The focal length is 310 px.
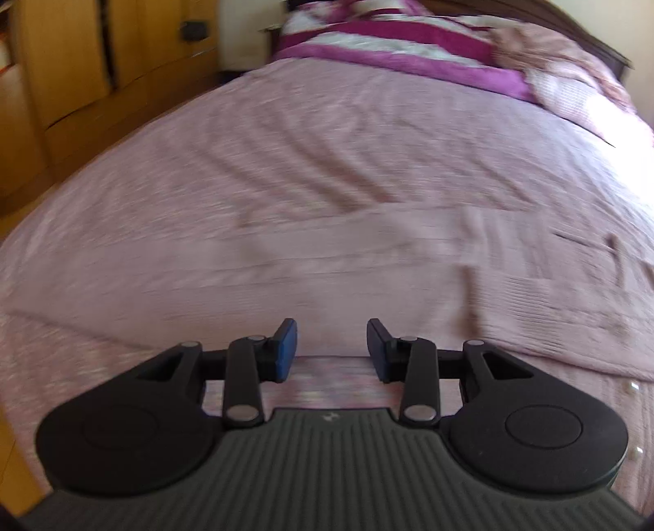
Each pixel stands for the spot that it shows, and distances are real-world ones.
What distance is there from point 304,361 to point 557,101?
125.0 cm

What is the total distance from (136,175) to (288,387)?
0.361 metres

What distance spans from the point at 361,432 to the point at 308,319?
164mm

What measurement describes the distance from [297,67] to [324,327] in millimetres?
966

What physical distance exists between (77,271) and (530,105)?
1.297 metres

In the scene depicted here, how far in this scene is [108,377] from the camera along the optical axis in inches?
6.50

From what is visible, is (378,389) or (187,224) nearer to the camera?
(378,389)

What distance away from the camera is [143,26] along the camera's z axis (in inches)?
47.30

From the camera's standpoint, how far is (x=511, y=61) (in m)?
0.943

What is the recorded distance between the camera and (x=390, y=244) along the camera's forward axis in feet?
0.891

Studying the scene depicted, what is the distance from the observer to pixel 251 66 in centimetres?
204.5

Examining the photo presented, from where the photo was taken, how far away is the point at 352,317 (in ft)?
0.722

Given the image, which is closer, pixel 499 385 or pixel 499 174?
pixel 499 385

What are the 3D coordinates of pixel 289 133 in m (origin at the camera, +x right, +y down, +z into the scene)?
(-0.068, -0.189, 0.456)

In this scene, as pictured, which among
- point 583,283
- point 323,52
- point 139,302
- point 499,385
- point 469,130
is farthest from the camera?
point 323,52

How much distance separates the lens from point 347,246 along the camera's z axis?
0.901 ft

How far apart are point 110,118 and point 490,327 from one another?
1.983 metres

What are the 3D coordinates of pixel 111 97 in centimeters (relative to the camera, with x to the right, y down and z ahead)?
(-127.8, -89.7, 124.4)

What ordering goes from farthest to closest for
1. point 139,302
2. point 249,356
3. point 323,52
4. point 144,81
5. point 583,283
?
point 144,81, point 323,52, point 583,283, point 139,302, point 249,356

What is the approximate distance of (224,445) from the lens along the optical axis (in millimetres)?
49

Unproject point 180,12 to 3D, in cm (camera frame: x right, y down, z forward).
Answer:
(-104.6, -166.0, 139.9)

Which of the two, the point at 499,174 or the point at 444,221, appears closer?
the point at 444,221

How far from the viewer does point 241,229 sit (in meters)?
0.286
